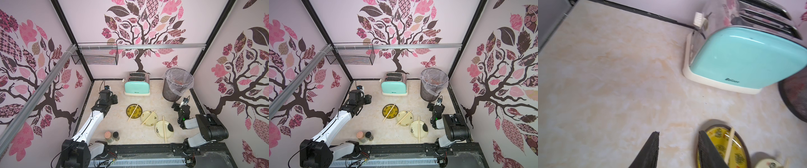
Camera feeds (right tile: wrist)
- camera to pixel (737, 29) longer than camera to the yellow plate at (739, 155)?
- no
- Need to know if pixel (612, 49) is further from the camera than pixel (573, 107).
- yes
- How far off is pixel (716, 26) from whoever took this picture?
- ~19.8 cm
